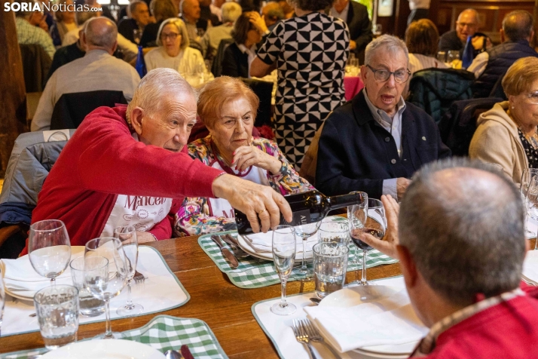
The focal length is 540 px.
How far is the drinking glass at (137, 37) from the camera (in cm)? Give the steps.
Opposite edges: (137, 28), (137, 44)
True size ≈ 20.5 cm
Apparent size = 44 - 28 = 16 px
Distance from the camera = focal length · true size / apparent size = 540 · 20.5 / 16 = 691.9 cm
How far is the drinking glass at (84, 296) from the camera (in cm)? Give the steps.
Opposite edges: (80, 256), (94, 316)
True size ≈ 15.9 cm
Apparent size = √((94 - 80)² + (316 - 256)²) = 62 px
Distance from the camera = focal length · true size / apparent size = 540 · 15.9 / 62 = 138.5 cm
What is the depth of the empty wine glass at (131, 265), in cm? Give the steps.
Opposite edges: (127, 225), (129, 314)
True size ≈ 23.3 cm
Apparent size = √((129 - 127)² + (314 - 225)²) = 89 px
Distance from the camera = focal length · true size / apparent size = 540 · 23.3 / 89 = 141.4 cm
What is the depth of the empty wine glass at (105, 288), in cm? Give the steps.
Opposite edges: (106, 237), (106, 338)
True size ≈ 24.0 cm
Apparent size = 338 - 237 = 101 px
Distance from the camera = focal length · true size / apparent size = 540 · 24.0 / 101 = 128.3 cm
